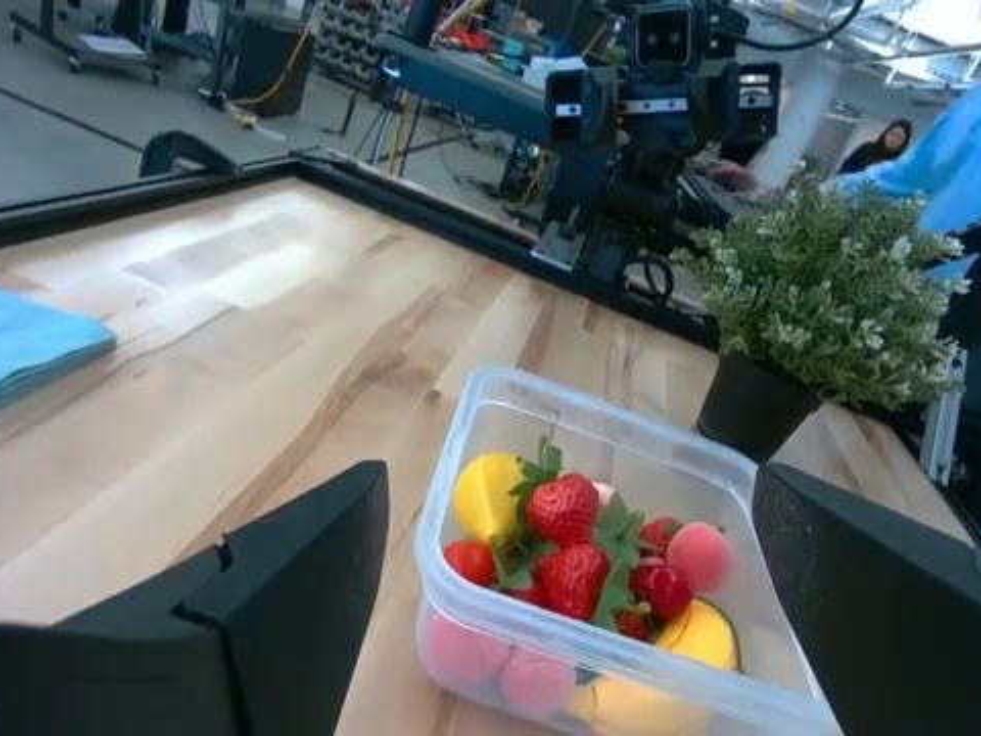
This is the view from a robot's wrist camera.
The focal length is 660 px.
Input: Give me the signed offset of the lemon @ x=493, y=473 from the camera along each of the axes x right, y down, z forward, in centimeters.
Output: (-1.0, 4.6, 31.7)
Input: Tell me the x, y and z of the tupperware as seen from the camera, in centimeters, with x right, y down, z forward.
Output: (9.2, 5.7, 36.9)
Input: What are the camera-frame x, y, z coordinates of the banana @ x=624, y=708, in centimeters? The axes are x right, y down, z forward.
Output: (4.1, 12.5, 24.8)
